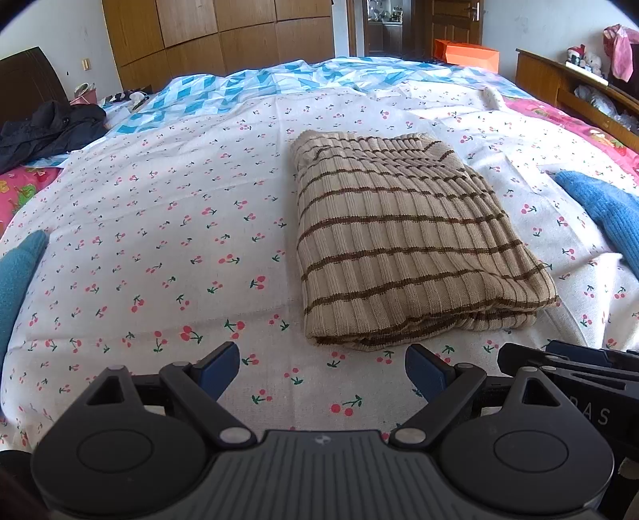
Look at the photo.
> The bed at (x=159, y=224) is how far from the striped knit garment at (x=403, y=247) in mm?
267
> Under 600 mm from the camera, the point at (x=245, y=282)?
yes
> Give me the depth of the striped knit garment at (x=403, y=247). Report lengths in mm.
197
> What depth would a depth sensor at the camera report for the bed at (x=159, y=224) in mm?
304
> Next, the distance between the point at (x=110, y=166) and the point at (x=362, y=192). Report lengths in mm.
526
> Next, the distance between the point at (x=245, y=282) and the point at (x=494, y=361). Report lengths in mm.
194
